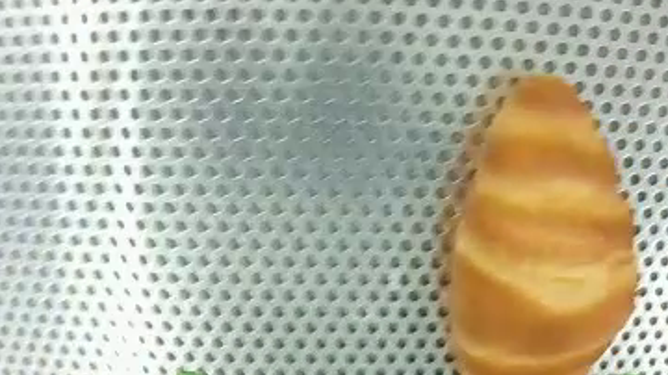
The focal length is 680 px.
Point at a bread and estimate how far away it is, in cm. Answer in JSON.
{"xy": [544, 262], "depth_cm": 21.4}
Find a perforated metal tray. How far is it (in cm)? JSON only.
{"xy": [169, 95], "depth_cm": 23.3}
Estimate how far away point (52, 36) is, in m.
0.220
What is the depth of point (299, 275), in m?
0.257
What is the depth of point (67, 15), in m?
0.220
